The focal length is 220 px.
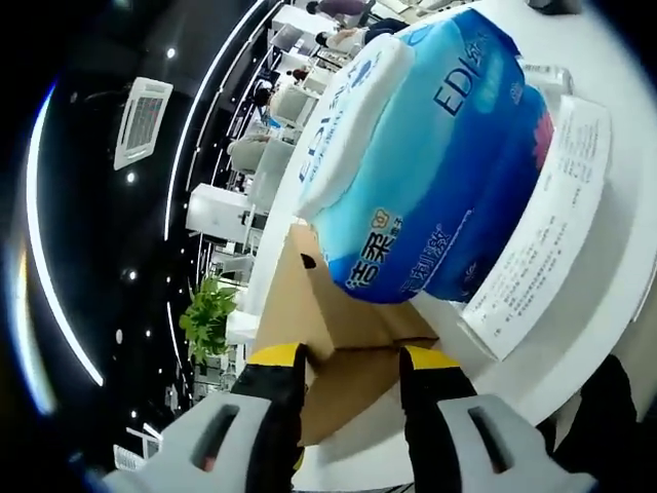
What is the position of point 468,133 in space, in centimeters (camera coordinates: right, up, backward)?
(4.7, 4.5, -6.3)

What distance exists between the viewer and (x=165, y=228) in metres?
3.292

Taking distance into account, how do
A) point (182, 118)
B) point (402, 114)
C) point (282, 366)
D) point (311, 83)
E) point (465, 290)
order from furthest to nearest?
1. point (311, 83)
2. point (182, 118)
3. point (465, 290)
4. point (282, 366)
5. point (402, 114)

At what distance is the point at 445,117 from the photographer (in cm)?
6.0

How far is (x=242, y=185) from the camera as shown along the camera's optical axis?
17.805 ft

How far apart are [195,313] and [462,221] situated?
2.935 ft

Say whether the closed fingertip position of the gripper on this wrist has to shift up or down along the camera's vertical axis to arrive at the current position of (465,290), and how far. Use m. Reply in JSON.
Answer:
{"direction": "up", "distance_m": 0.034}

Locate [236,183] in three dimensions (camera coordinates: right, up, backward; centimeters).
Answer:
(-308.3, 193.1, -539.5)

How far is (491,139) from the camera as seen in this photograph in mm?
66

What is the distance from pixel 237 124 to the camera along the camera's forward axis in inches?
184.35

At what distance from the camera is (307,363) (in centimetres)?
11.6

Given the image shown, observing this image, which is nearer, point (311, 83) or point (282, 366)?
point (282, 366)

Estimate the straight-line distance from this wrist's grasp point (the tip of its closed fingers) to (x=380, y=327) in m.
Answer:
0.013

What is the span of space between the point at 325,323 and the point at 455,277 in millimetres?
72

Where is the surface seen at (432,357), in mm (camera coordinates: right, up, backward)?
(42, -52, -90)

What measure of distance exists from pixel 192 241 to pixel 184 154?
8.322ft

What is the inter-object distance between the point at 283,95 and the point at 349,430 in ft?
8.081

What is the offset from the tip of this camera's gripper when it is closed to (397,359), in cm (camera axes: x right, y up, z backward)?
(2.5, -1.9, -0.5)

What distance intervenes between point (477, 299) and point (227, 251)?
639.3cm

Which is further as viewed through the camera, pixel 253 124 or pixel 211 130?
pixel 253 124

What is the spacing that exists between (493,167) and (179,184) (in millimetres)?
5461

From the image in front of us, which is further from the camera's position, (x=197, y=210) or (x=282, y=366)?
(x=197, y=210)

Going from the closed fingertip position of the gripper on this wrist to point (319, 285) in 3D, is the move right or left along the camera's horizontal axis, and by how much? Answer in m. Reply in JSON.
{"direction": "left", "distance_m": 0.028}

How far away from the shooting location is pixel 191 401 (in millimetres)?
4034

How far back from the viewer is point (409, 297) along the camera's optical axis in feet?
0.307

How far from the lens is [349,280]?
7.8cm

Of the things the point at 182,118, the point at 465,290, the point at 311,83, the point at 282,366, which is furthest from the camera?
the point at 311,83
